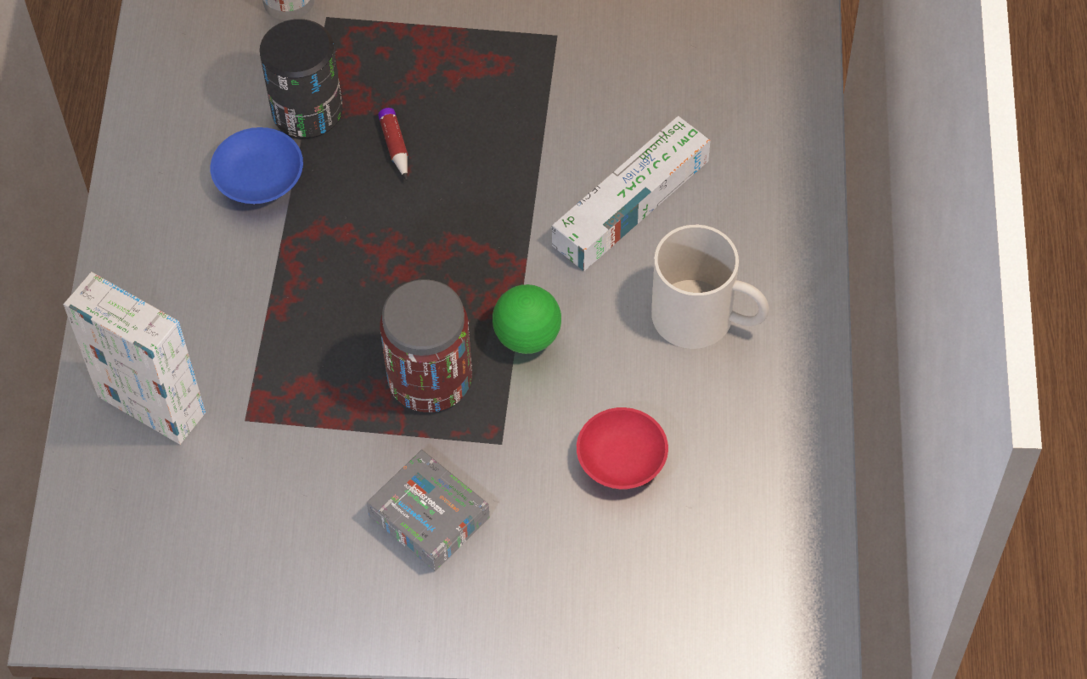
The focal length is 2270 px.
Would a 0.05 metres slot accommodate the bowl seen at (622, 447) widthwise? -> No
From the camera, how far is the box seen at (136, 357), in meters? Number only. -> 2.04
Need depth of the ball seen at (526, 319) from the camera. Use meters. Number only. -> 2.15
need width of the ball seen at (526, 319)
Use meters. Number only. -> 0.06
